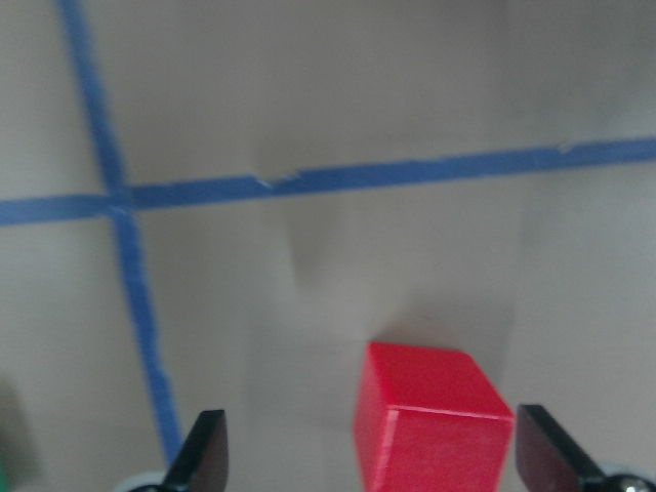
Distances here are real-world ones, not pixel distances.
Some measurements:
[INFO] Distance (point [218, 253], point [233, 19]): 8.9 cm
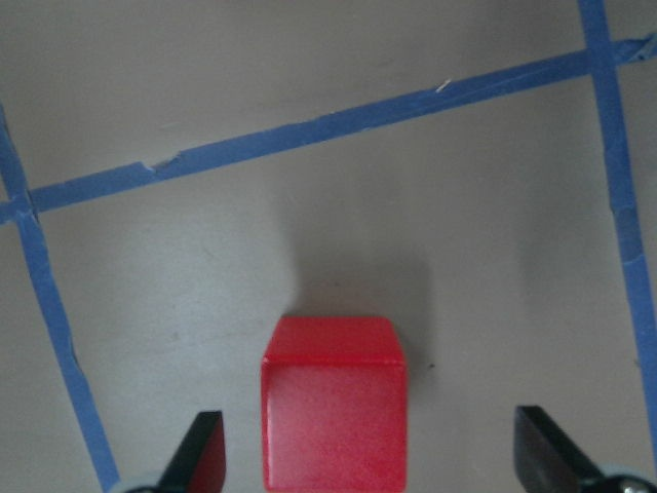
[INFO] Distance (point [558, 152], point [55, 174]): 20.7 cm
